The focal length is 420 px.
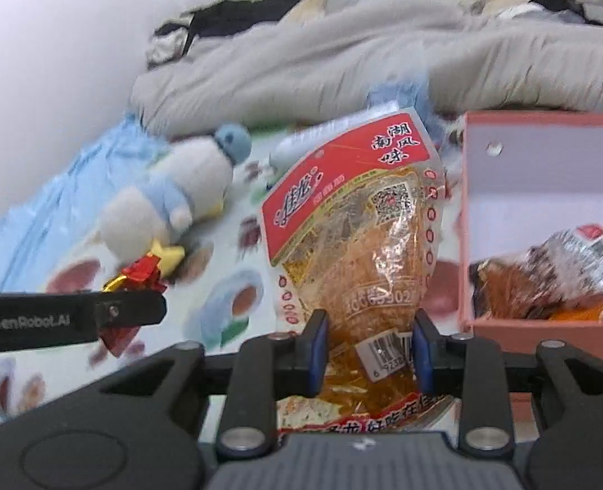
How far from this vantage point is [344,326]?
0.133m

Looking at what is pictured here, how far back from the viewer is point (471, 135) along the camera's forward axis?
0.476 m

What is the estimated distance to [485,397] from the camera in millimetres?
66

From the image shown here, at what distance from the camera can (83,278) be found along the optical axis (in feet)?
1.865

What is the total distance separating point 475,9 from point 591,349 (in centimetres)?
182.8

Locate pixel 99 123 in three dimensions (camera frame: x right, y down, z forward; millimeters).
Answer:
(-923, -516, 1658)

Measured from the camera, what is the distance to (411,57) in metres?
0.726

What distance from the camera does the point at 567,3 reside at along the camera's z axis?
1.125m

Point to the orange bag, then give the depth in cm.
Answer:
(359, 237), 14.8 cm

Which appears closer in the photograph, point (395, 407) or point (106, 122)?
point (395, 407)

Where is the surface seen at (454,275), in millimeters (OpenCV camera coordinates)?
(161, 34, 421)

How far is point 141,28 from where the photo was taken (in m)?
1.813

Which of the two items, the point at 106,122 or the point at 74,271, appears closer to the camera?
the point at 74,271

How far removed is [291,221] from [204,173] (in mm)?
415

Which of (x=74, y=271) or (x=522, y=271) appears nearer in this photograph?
(x=522, y=271)

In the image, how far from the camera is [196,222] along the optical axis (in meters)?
0.621

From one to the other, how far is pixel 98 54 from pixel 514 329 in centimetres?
194.8

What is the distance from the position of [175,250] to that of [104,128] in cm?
148.5
